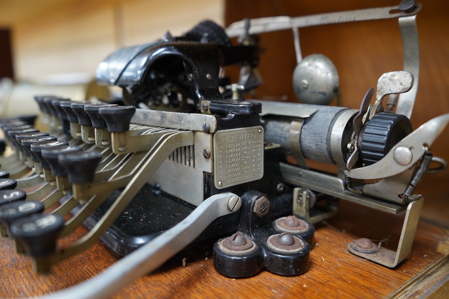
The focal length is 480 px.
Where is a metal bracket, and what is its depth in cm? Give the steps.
Position in the image: (403, 240)
Edges: (371, 260), (423, 201)
Apparent span = √((423 - 371)² + (260 - 201)²) = 79 px
Real span ≈ 4.5 cm
Depth = focal length · real span / apparent span = 480 · 4.5 / 79 = 27.3 cm
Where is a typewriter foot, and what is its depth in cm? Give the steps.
Position in the image: (263, 243)
Edges: (214, 248), (313, 238)
Apparent span = √((313 - 214)² + (248 - 238)²) = 100 px
Real span ≈ 5.6 cm
Depth = focal length · real span / apparent span = 480 · 5.6 / 100 = 26.9 cm
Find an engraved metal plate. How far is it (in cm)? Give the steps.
Position in the image: (238, 156)
Edges: (222, 188), (251, 126)
Apparent span = √((251 - 222)² + (188 - 126)²) = 68 px
Real span ≈ 4.1 cm
Depth = focal length · real span / apparent span = 480 · 4.1 / 68 = 28.9 cm
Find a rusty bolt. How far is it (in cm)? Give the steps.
Position in the image: (284, 242)
Edges: (267, 240), (303, 244)
Apparent span = √((303 - 267)² + (244 - 240)²) = 36 px
Real span ≈ 2.1 cm
Depth = focal length · real span / apparent span = 480 · 2.1 / 36 = 28.0 cm
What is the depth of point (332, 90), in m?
0.33
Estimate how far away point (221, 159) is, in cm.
27.9
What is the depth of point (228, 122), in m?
0.28
